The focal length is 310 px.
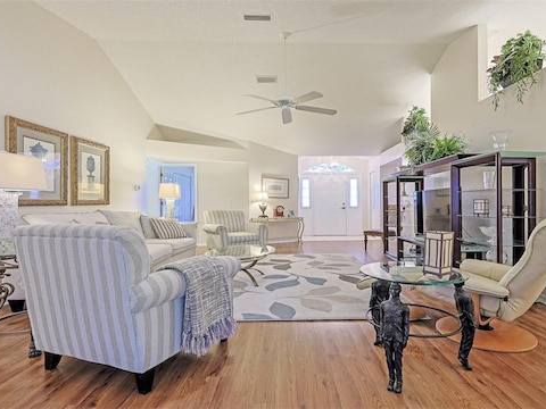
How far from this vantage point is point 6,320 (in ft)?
9.49

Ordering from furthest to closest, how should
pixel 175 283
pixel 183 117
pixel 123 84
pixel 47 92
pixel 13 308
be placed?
pixel 183 117 → pixel 123 84 → pixel 47 92 → pixel 13 308 → pixel 175 283

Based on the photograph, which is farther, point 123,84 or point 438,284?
point 123,84

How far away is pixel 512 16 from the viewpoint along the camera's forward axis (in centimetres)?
351

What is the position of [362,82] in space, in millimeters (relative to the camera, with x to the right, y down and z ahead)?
(1569, -2132, 5353)

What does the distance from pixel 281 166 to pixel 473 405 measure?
22.9ft

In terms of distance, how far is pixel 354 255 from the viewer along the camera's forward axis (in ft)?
19.6

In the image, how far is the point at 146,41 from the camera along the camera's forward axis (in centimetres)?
475

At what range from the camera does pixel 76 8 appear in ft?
12.8

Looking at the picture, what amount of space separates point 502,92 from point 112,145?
5.64 m

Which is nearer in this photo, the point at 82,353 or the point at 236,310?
the point at 82,353

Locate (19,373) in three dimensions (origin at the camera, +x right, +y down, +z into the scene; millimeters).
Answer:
(-1503, 1010, 1993)

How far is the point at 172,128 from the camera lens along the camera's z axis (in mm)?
7365

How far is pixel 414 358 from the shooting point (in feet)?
6.45

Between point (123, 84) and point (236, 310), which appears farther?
point (123, 84)

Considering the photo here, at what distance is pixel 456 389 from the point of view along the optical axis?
1.62 m

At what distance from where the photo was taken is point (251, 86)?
18.3ft

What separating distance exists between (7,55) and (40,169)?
163cm

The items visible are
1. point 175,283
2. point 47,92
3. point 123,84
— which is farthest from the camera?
point 123,84

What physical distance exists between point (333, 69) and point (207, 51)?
2008 mm

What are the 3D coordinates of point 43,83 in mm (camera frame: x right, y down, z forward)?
(-2692, -1435, 3922)

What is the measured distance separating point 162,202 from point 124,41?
11.4 feet

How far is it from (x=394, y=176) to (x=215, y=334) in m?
3.94
